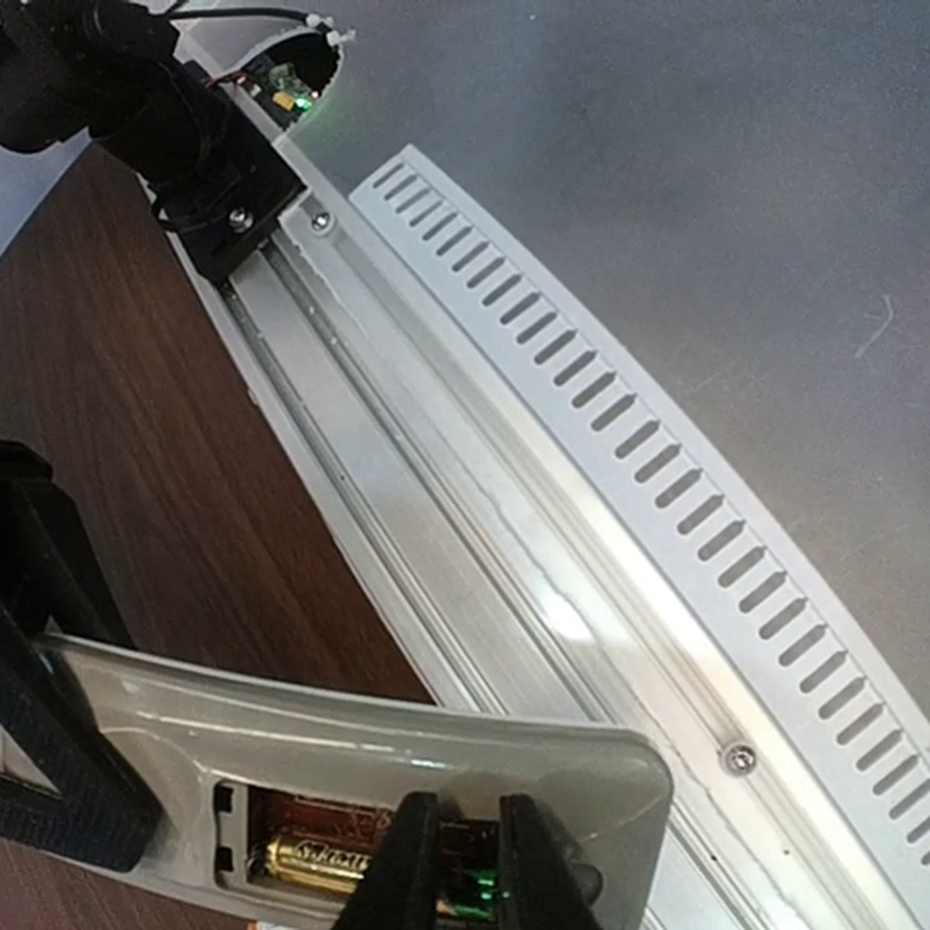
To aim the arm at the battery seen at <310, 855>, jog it 27 mm left and 11 mm down.
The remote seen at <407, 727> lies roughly 18 mm from the fingertips.
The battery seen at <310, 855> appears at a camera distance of 97 mm.
